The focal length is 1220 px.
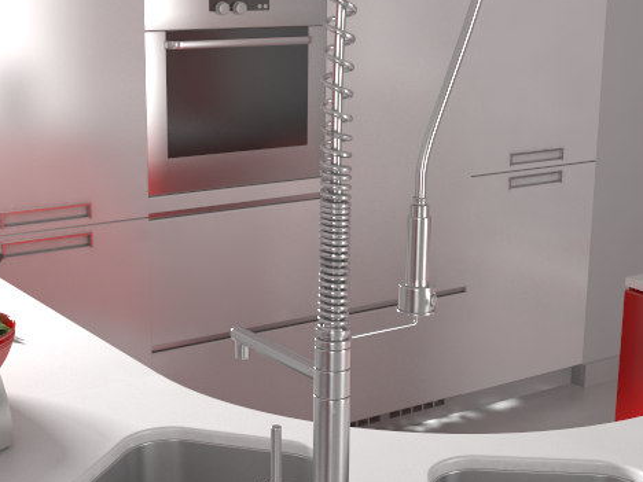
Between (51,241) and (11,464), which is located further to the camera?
(51,241)

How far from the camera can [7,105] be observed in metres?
3.09

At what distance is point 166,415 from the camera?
75.0 inches

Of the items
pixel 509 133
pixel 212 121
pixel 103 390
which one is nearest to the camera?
pixel 103 390

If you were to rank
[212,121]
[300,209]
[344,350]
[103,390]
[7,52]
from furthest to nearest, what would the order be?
1. [300,209]
2. [212,121]
3. [7,52]
4. [103,390]
5. [344,350]

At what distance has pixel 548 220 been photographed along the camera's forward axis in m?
4.32

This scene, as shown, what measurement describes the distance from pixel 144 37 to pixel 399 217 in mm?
1076

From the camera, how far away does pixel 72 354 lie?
2.18 m

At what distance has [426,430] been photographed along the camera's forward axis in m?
4.16

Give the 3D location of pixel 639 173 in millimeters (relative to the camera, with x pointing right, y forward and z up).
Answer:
(1184, 4553, 250)

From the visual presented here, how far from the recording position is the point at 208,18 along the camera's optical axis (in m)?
3.37

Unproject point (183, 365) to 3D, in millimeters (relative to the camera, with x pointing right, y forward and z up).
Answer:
(-404, 3551, -365)

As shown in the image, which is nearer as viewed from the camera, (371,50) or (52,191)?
(52,191)

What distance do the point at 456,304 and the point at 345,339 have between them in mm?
2850

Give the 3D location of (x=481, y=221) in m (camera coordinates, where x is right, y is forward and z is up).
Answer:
(0.54, 4.13, 0.06)

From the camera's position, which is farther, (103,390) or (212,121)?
(212,121)

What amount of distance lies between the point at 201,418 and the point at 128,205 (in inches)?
60.4

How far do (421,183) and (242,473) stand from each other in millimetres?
681

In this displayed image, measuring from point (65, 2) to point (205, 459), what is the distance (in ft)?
5.42

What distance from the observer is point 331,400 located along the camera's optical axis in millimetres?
1332

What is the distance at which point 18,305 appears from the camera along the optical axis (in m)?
2.48

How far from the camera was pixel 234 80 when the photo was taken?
136 inches

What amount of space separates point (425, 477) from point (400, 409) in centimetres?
248
